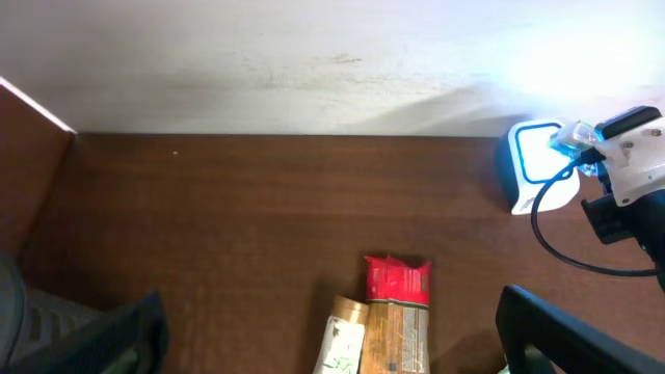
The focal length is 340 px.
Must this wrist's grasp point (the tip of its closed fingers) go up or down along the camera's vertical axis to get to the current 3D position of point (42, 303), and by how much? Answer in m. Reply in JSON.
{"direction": "down", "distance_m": 0.061}

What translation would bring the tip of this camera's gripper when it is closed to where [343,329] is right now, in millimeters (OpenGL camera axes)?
(13, -145, -330)

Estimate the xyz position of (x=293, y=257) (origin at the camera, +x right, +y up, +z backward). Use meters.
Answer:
(-0.061, -0.105, -0.515)

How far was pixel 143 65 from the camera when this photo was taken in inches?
18.57

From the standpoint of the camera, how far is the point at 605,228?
347 mm

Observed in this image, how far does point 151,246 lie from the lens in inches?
20.88

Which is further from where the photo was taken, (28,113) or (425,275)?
(28,113)

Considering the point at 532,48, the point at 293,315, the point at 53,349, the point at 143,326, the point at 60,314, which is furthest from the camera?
the point at 293,315

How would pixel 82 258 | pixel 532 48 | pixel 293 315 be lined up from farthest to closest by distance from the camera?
pixel 82 258, pixel 293 315, pixel 532 48

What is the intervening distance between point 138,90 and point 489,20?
50.4 centimetres

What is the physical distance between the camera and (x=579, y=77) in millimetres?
454

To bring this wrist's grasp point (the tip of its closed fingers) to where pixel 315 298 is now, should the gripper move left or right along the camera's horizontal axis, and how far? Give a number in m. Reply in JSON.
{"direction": "left", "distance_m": 0.025}

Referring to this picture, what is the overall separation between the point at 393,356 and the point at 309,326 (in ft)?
0.399

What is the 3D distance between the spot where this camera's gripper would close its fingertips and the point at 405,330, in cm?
37.7

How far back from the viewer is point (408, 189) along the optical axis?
55.6 cm

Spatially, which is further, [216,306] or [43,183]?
[43,183]

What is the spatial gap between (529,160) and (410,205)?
0.182m

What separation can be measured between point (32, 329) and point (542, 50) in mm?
585

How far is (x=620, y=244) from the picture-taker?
50.4 cm

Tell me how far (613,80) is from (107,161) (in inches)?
31.93

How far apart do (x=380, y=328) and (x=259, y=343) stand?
16.9 centimetres

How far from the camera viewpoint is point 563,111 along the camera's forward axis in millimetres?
521

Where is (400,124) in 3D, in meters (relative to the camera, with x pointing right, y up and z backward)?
(0.113, 0.109, -0.572)

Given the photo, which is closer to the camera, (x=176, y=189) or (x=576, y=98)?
(x=576, y=98)

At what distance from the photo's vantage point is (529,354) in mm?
77

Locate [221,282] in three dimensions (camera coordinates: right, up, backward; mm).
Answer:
(-167, -140, -502)

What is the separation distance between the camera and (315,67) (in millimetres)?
463
